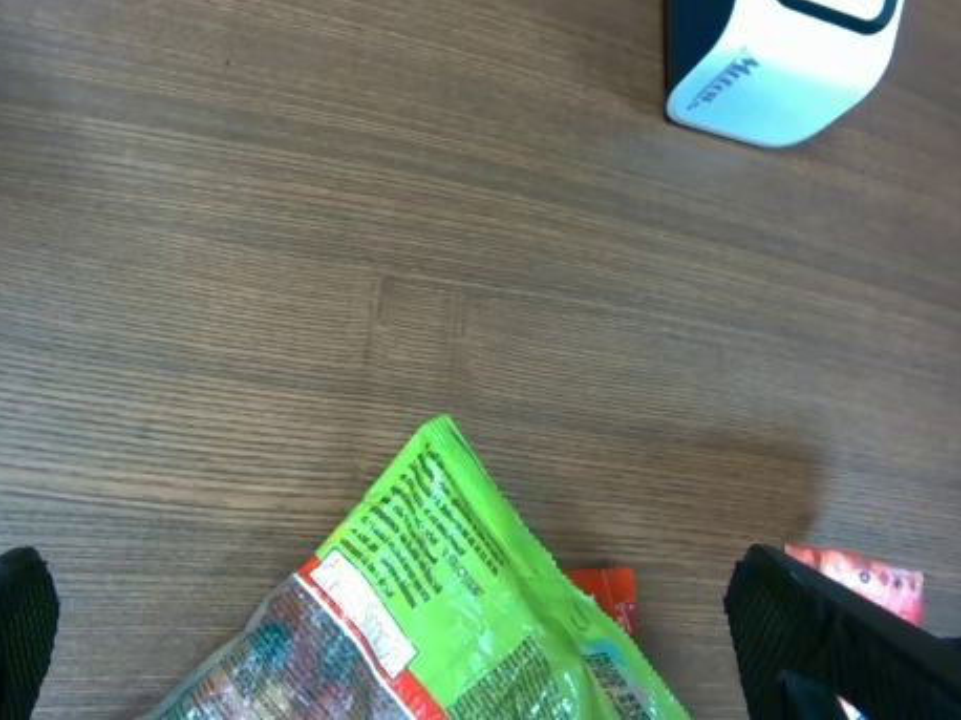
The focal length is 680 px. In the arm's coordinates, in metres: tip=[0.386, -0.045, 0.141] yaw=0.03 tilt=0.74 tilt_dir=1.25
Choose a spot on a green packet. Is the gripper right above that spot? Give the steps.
Green packet: at (429, 624)
Where the gripper would land: (262, 537)
Offset right in the image ≈ 0.053 m
Offset up in the image ≈ -0.028 m
Image right, in the arm's axes = (cos(yaw), sin(yaw)) = (cos(0.03), sin(0.03)) = (1.000, 0.030)
Image up, in the arm's axes = (-sin(yaw), cos(yaw)) = (-0.030, 1.000)
Move = offset right × image right + offset up × image up = 0.053 × (1.000, 0.030) + (-0.028) × (-0.030, 1.000) = (0.054, -0.026) m
New position = tip + move = (0.386, -0.045) + (0.054, -0.026) = (0.440, -0.071) m
Length of the move = √(0.054² + (-0.026)²) = 0.060 m
Lined up (within 0.02 m)? 0.060 ≥ 0.02, so no
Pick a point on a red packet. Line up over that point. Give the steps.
Red packet: at (607, 582)
Where the gripper would land: (262, 537)
Offset right in the image ≈ 0.137 m
Offset up in the image ≈ -0.018 m
Image right, in the arm's axes = (cos(yaw), sin(yaw)) = (cos(0.03), sin(0.03)) = (1.000, 0.030)
Image up, in the arm's axes = (-sin(yaw), cos(yaw)) = (-0.030, 1.000)
Move = offset right × image right + offset up × image up = 0.137 × (1.000, 0.030) + (-0.018) × (-0.030, 1.000) = (0.138, -0.014) m
New position = tip + move = (0.386, -0.045) + (0.138, -0.014) = (0.524, -0.059) m
Length of the move = √(0.138² + (-0.014)²) = 0.139 m
Already lined up (within 0.02 m)? 0.139 ≥ 0.02, so no
